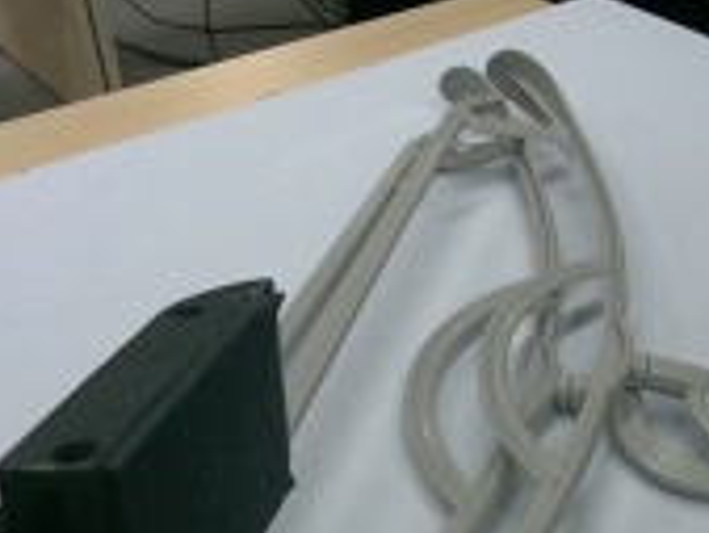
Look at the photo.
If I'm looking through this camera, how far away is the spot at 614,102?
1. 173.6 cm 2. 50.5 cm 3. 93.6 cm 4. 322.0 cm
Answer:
2. 50.5 cm
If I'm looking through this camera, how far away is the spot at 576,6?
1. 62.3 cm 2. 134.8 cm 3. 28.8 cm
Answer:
1. 62.3 cm
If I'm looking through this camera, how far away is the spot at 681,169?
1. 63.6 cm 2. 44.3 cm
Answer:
2. 44.3 cm
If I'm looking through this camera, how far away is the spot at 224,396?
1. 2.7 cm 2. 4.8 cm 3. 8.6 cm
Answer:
3. 8.6 cm
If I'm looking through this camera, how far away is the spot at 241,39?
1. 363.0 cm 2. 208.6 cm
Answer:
2. 208.6 cm
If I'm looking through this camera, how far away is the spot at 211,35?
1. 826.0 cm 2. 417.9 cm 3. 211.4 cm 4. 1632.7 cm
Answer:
3. 211.4 cm
